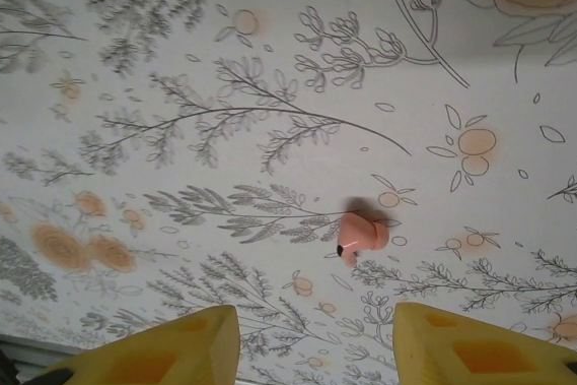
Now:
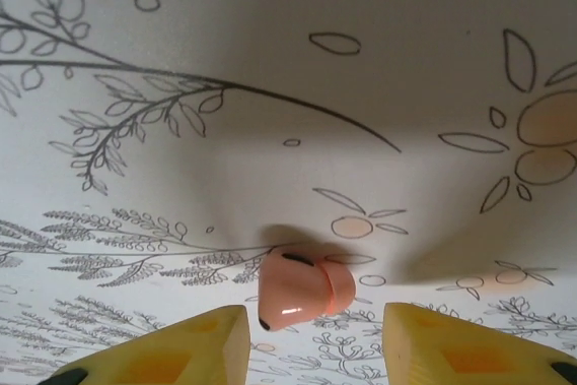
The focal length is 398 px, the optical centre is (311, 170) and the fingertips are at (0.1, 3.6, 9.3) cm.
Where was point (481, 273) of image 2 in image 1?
[458, 237]
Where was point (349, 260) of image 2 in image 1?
[387, 223]
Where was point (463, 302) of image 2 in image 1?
[452, 261]
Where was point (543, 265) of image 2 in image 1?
[491, 231]
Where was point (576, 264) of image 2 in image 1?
[507, 230]
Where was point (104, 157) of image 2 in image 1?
[279, 154]
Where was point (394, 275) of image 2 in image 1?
[411, 237]
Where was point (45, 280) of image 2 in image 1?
[210, 237]
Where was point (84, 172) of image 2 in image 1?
[266, 161]
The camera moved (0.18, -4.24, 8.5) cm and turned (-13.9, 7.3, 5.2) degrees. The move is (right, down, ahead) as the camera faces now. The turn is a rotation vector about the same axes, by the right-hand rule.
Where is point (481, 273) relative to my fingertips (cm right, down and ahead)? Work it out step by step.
Match in image 1: (458, 237)
Lens distortion: small
Corrected for the turn = (458, 237) rotated by (13.9, -7.3, -5.2) degrees = (403, 128)
Disparity in y = 128 - 273 = -145 px
Pixels from centre = 128 - 170 = -42 px
Depth = (focal length · move down - pixels from centre · move ahead) / disparity = (398 · (-4.24) - (-42) · 8.5) / (-145) = (-1687.52 - (-357)) / (-145) = -1330.52 / (-145) = 9.2 cm
Right of the camera = (x - centre x) · depth / focal length = (481 - 311) · 9.2 / 398 = 3.9 cm
Down from the camera = (y - centre y) · depth / focal length = (273 - 170) · 9.2 / 398 = 2.4 cm
From the fingertips = (right, down, depth) - fingertips = (3.9, 2.4, 9.2) - (0.1, 3.6, 9.3) = (3.8, -1.2, -0.1) cm
Between the fingers? maybe
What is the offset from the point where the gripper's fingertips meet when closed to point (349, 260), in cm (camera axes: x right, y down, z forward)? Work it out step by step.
Match in image 1: (387, 223)
Lens distortion: small
Corrected for the turn = (387, 223) rotated by (13.9, -7.3, -5.2) degrees = (335, 121)
Disparity in y = 121 - 260 = -139 px
Pixels from centre = 121 - 170 = -49 px
Depth = (focal length · move down - pixels from centre · move ahead) / disparity = (398 · (-4.24) - (-49) · 8.5) / (-139) = (-1687.52 - (-416.5)) / (-139) = -1271.02 / (-139) = 9.1 cm
Right of the camera = (x - centre x) · depth / focal length = (349 - 311) · 9.1 / 398 = 0.9 cm
Down from the camera = (y - centre y) · depth / focal length = (260 - 170) · 9.1 / 398 = 2.1 cm
From the fingertips = (right, down, depth) - fingertips = (0.9, 2.1, 9.1) - (0.1, 3.6, 9.3) = (0.8, -1.5, -0.2) cm
Between the fingers? maybe
